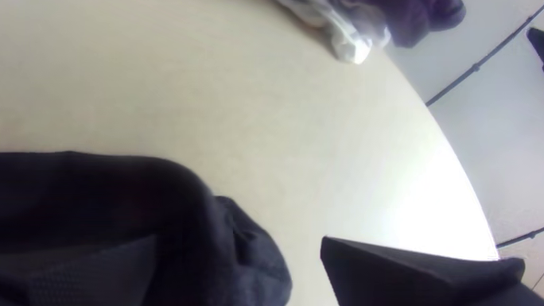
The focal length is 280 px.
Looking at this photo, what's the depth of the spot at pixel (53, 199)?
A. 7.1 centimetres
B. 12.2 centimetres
B.
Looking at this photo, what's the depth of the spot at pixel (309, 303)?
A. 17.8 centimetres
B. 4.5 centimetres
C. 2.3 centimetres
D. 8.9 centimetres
A.
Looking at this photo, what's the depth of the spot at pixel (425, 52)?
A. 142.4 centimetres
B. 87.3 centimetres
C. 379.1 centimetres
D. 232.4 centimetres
B.
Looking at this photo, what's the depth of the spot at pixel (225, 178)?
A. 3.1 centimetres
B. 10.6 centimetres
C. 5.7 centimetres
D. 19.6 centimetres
D.
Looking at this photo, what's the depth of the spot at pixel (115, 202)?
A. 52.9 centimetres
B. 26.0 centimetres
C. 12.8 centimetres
C.
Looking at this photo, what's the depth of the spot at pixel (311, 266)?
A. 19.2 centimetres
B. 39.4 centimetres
A.
